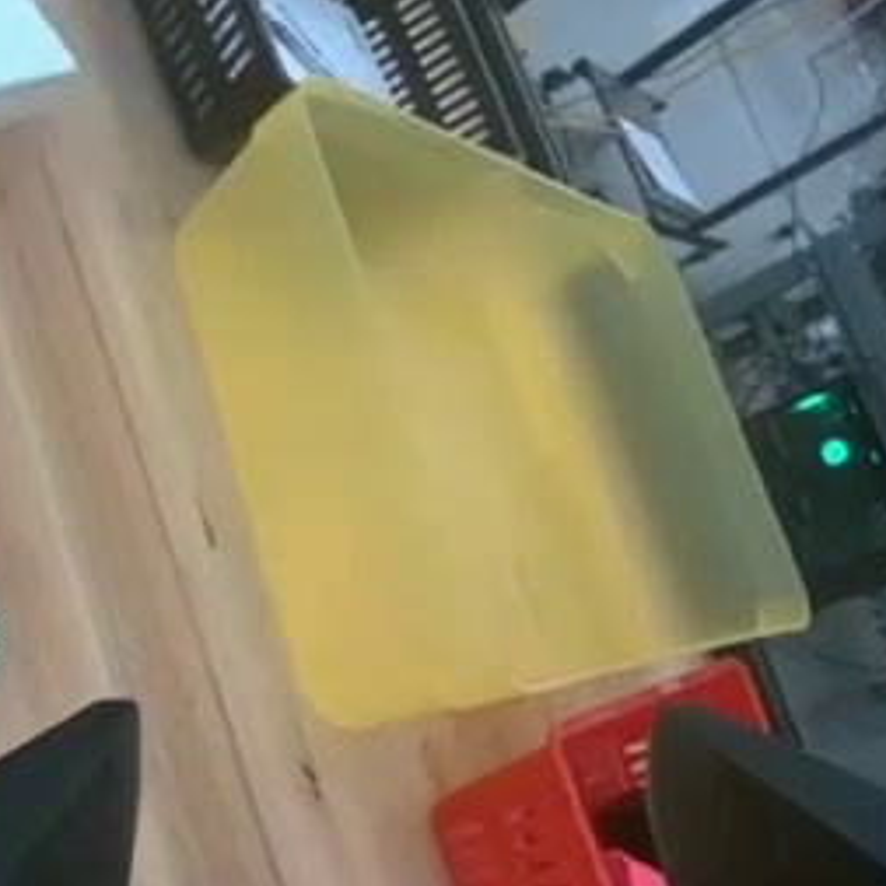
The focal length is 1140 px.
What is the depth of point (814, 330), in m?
2.842
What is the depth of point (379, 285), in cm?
44.1
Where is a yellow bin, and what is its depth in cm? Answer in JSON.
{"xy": [492, 464], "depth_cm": 45.9}
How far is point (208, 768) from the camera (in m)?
0.291
